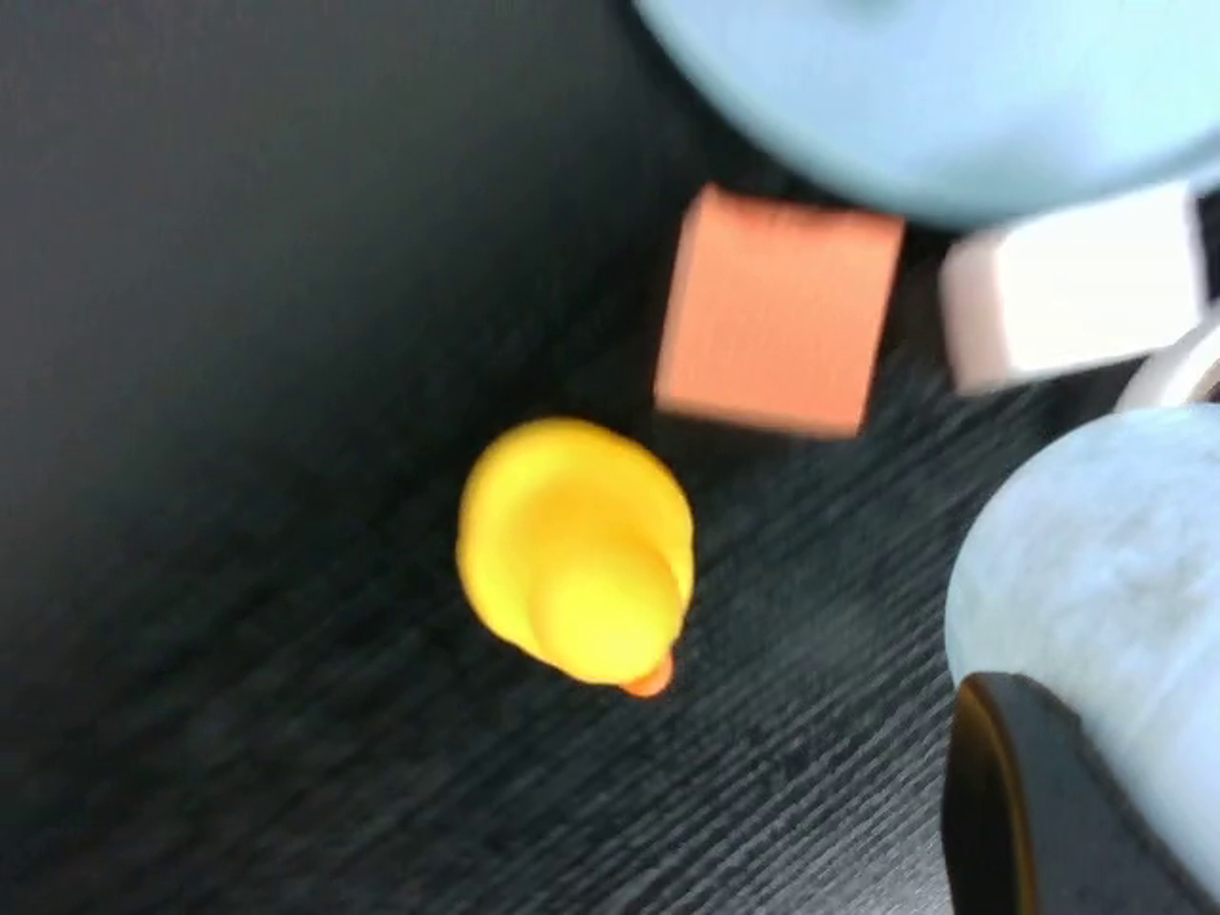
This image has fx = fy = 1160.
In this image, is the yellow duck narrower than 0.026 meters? no
